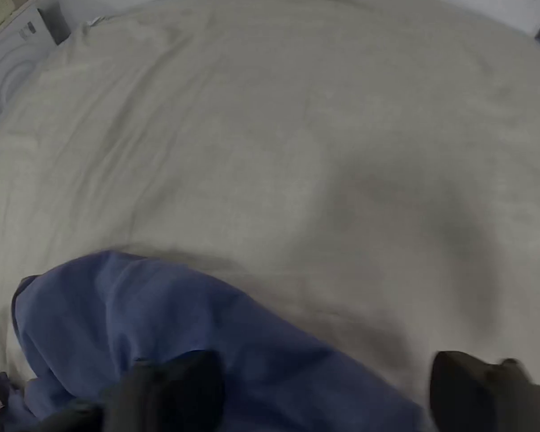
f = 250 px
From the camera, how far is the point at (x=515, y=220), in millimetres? 113 mm.
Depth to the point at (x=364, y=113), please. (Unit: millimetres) 172 mm.
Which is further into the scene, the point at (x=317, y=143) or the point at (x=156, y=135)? The point at (x=156, y=135).
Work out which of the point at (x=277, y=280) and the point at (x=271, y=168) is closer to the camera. The point at (x=277, y=280).
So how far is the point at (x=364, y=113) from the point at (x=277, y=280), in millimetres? 136 mm.
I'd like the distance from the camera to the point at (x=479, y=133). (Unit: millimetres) 148 mm.
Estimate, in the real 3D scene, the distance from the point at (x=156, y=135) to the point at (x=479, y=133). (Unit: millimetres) 267 mm.
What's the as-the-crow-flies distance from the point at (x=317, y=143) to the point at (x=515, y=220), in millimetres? 148 mm.
